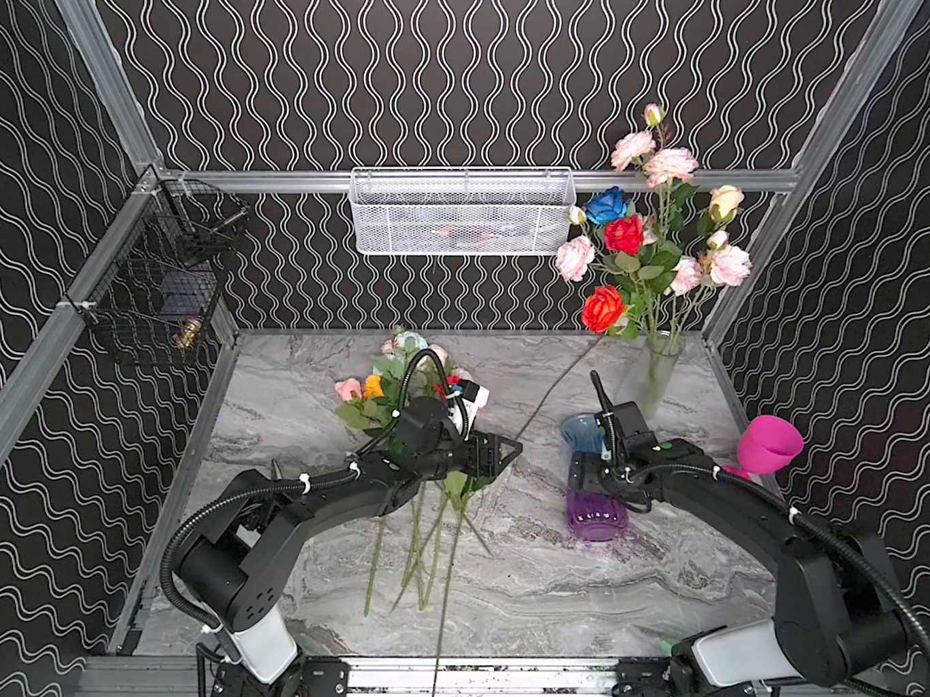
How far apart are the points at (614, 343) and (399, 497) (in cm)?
74.3
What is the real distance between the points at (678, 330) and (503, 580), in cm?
54.7
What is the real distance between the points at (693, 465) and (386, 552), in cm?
52.9
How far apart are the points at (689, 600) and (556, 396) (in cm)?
45.6
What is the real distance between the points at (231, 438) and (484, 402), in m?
0.556
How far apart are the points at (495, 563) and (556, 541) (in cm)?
11.8
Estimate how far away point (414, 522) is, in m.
0.916
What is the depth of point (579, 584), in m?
0.860
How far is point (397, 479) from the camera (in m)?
0.664
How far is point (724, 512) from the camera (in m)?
0.541
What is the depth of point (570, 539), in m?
0.906
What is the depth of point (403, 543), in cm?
90.1
